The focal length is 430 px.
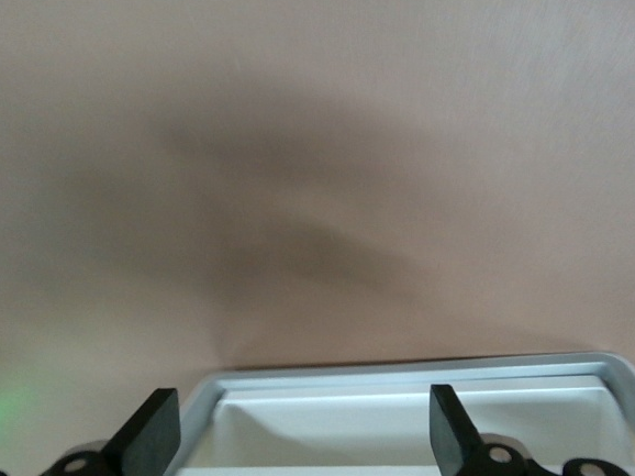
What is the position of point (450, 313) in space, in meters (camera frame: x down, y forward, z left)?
(0.050, 0.276, -0.088)

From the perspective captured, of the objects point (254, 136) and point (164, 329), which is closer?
point (254, 136)

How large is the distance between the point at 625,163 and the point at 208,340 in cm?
29.5

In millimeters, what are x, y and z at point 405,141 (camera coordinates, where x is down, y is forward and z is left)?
(-56, 242, -51)

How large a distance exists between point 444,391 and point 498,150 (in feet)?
0.489

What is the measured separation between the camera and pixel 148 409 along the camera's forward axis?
135mm

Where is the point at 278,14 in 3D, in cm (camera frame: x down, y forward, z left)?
(-12.2, 23.2, 2.1)

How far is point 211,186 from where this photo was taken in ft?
0.917

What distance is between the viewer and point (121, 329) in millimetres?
343

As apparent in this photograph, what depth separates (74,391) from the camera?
38.3 centimetres

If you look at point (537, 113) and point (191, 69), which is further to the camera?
point (191, 69)

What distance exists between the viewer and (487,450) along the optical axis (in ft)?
0.343

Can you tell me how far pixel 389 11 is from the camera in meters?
0.219

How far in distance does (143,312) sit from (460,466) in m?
0.281

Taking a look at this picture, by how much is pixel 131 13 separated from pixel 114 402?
0.310 meters

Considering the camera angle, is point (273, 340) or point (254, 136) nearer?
point (254, 136)

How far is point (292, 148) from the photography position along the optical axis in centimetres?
25.8

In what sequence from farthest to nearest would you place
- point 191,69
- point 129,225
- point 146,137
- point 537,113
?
point 129,225 → point 146,137 → point 191,69 → point 537,113

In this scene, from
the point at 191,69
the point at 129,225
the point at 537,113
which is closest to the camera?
the point at 537,113

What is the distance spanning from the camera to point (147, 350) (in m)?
0.345

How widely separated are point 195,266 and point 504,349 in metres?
0.220

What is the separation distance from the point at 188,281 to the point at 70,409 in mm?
197

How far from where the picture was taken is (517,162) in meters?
0.233
